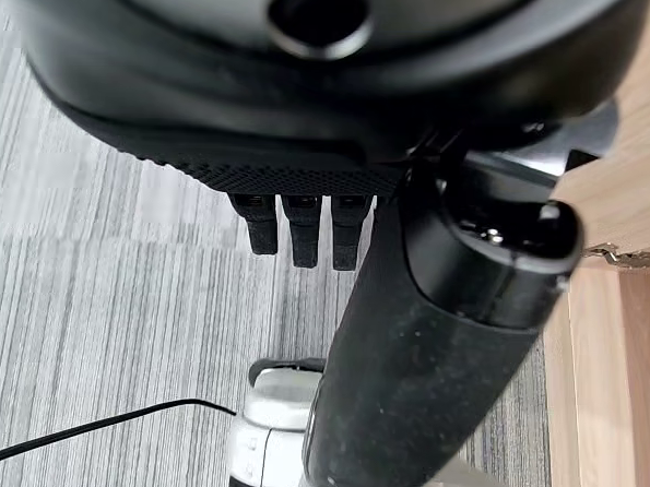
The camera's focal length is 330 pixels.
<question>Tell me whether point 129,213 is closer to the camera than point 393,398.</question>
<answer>no</answer>
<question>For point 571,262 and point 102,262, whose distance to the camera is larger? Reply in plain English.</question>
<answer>Point 102,262 is more distant.</answer>
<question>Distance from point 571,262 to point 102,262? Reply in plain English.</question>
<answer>My estimate is 66 centimeters.</answer>
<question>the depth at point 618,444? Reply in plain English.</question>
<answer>The camera is 52 centimeters from point 618,444.</answer>
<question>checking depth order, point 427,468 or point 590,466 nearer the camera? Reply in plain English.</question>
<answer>Looks like point 427,468.</answer>
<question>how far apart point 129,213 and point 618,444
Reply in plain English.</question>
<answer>It's about 91 centimeters.</answer>
